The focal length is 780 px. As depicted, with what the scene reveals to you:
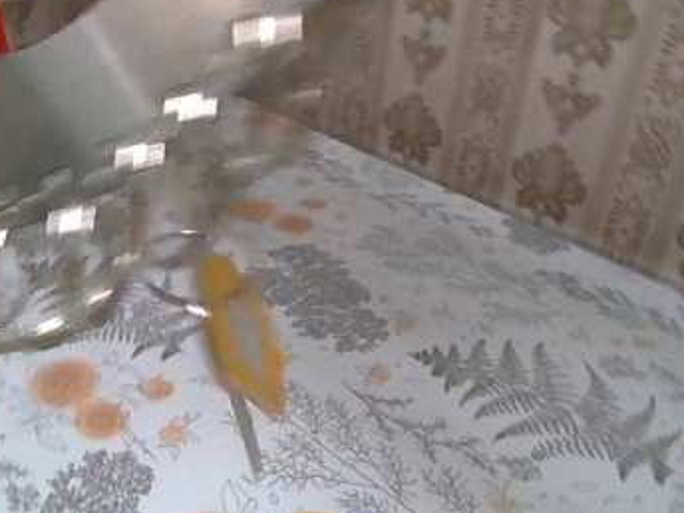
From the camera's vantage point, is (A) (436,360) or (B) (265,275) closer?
(A) (436,360)

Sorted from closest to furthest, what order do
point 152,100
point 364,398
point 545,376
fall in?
point 152,100 → point 364,398 → point 545,376

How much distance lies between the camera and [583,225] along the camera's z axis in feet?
2.195

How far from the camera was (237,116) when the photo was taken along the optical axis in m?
0.084

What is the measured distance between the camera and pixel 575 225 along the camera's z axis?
2.213 feet

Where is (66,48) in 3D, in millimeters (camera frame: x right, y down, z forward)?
(-37, -28, 101)

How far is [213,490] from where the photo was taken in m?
0.402

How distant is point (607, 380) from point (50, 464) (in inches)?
13.26

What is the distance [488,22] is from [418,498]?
1.347 ft

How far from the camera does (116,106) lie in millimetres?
94

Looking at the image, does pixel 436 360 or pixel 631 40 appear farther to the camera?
pixel 631 40

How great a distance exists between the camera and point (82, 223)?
9.7 cm

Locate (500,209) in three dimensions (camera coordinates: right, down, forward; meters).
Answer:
(0.139, -0.042, 0.722)

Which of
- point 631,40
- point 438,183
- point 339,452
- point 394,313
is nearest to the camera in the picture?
point 339,452

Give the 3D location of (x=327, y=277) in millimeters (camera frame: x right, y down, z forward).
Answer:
(-12, 15, 572)

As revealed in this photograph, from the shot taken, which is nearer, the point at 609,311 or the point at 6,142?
the point at 6,142

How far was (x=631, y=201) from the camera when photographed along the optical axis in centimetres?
63.5

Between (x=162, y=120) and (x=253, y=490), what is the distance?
13.62 inches

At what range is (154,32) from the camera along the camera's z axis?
92 millimetres

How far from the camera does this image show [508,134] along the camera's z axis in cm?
68.5

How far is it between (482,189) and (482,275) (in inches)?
6.05
